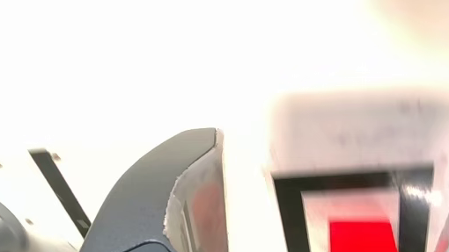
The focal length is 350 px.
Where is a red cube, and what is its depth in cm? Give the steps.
Position in the image: (362, 249)
Opposite edges: (329, 250), (396, 250)
Apparent size = 396 - 329 = 67 px
Actual size: about 4.0 cm
Distance = focal length * actual size / apparent size = 350 * 4.0 / 67 = 20.9 cm
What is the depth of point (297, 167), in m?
0.23
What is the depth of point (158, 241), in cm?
7.3
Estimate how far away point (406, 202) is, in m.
0.22
